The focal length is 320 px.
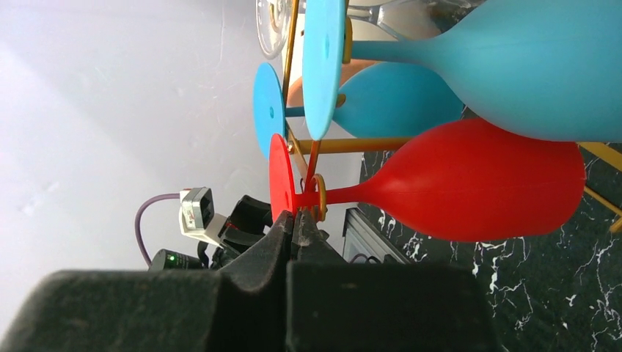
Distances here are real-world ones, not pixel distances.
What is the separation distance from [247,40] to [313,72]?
0.572 m

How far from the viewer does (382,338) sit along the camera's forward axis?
29 millimetres

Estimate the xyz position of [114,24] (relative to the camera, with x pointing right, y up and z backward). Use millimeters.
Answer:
(-349, 274, -557)

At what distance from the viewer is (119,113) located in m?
0.613

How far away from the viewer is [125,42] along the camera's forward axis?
1.877ft

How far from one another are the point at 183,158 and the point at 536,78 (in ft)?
2.210

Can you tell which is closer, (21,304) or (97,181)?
(97,181)

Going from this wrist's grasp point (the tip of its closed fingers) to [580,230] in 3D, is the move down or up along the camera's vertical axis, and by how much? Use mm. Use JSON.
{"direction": "down", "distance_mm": 40}

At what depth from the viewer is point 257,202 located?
45.0cm

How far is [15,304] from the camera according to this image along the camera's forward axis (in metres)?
0.697

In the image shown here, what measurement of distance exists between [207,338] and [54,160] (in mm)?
758

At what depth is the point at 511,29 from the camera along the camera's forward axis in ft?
0.383

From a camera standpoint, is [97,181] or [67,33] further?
[97,181]

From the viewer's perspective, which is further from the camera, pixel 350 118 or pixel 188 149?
pixel 188 149

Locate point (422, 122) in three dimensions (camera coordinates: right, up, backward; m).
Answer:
(0.092, 0.046, -0.261)

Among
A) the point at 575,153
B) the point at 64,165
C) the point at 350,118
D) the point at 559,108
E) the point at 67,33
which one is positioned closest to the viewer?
the point at 559,108

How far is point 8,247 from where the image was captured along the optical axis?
25.46 inches

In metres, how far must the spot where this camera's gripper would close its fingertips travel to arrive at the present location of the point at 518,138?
0.114

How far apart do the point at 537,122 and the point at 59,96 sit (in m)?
0.720

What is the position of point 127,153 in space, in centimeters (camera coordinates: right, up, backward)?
(-37.6, 5.2, -64.7)

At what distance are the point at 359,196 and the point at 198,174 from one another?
0.614 meters

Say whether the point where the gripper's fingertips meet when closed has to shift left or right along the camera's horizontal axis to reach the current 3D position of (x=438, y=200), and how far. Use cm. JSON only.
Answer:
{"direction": "right", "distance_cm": 6.7}

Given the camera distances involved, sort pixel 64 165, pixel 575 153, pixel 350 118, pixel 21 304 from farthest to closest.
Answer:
1. pixel 21 304
2. pixel 64 165
3. pixel 350 118
4. pixel 575 153

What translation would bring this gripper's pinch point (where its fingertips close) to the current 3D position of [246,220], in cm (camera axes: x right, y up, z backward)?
(-8.0, -3.8, -28.3)

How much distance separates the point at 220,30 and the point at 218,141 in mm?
224

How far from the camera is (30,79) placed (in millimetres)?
551

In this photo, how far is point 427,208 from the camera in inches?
5.94
